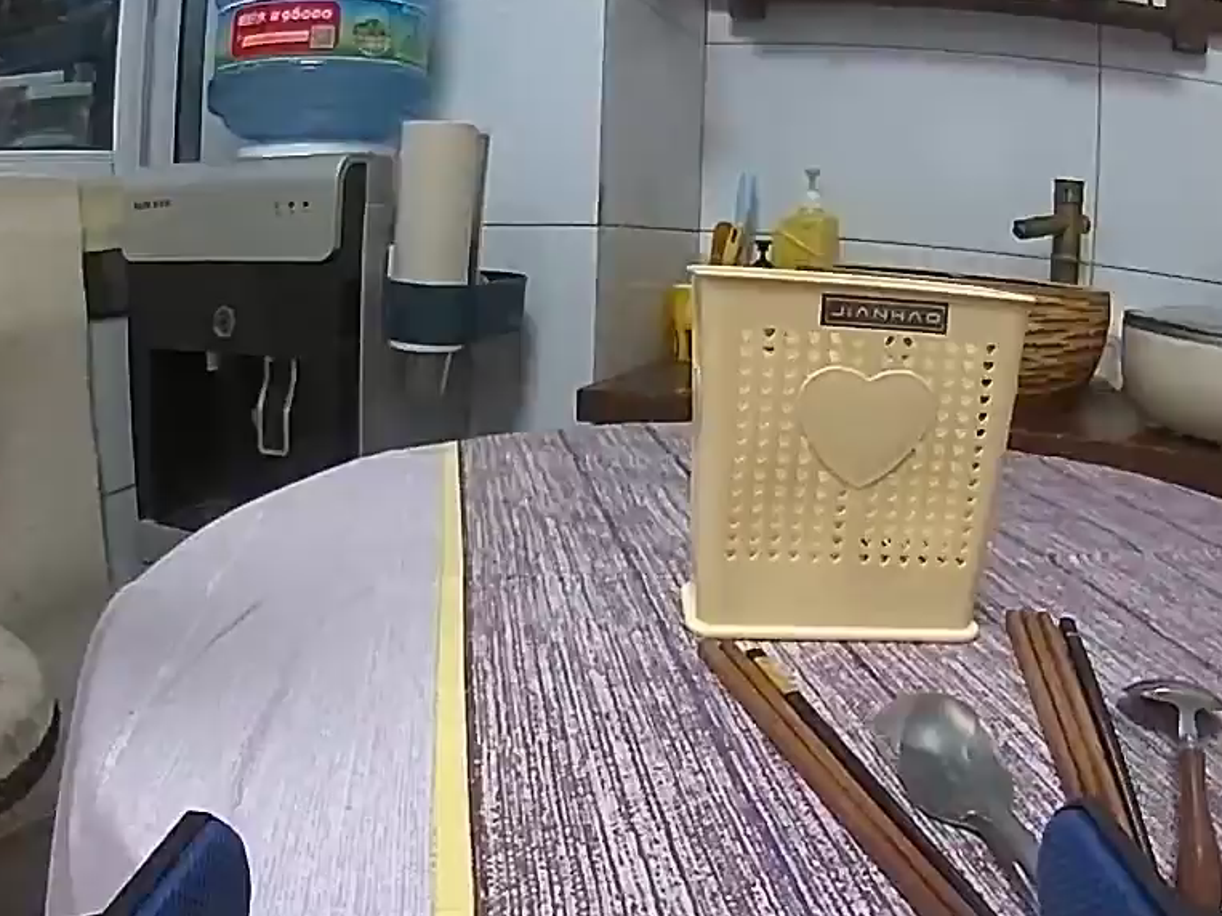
Is the cream perforated utensil holder near column 849, row 402 wider than what fits between fingers that open to 5cm? Reply YES or NO.
YES.

If we moved the cream perforated utensil holder near column 849, row 402 instead of the camera, which way sideways would it need to go to be horizontally centred in the photo?
Left.

If the cream perforated utensil holder near column 849, row 402 is your reference, is the metal spoon near column 947, row 763 up or down in this image?
Down.

Does the metal spoon near column 947, row 763 need moving right or left to be centred horizontally in the frame?
Left.

